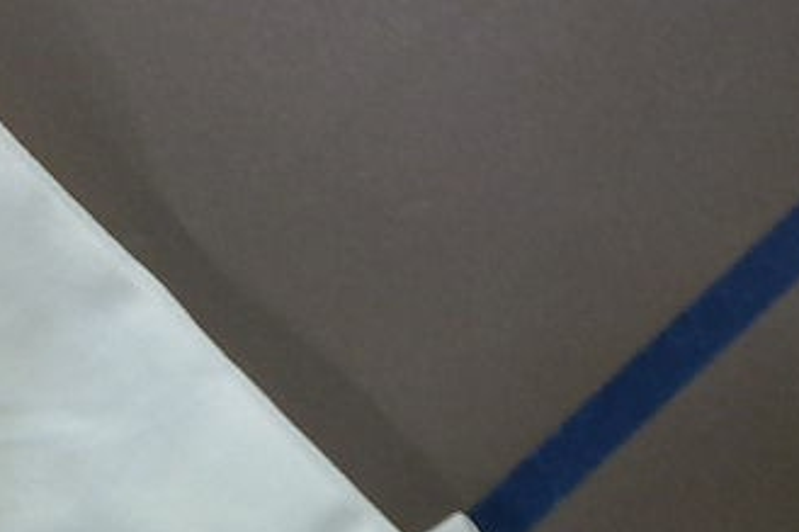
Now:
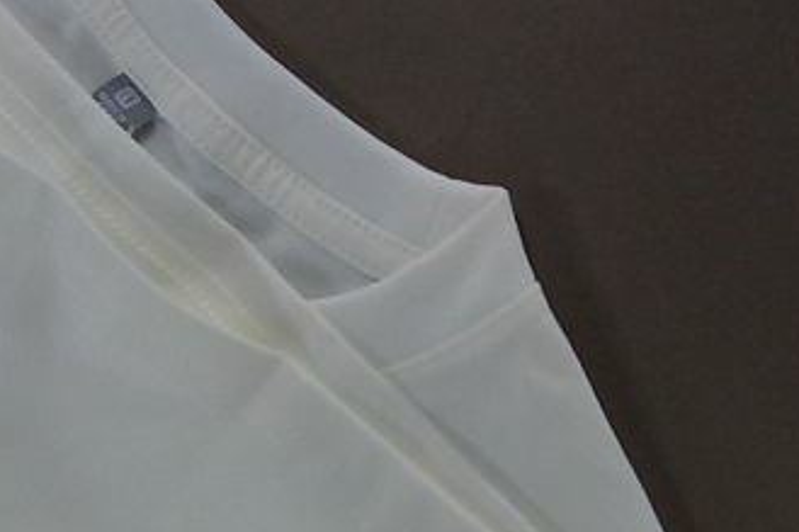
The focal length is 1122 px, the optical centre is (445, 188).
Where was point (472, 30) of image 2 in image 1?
out of view
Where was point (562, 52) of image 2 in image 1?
out of view
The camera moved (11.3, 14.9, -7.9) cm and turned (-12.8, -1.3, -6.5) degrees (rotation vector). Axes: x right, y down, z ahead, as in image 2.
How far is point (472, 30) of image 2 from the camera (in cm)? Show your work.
In image 1: out of view, so can't triangulate
Depth ≈ 26.3 cm
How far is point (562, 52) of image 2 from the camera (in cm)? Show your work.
In image 1: out of view, so can't triangulate
Depth ≈ 25.8 cm
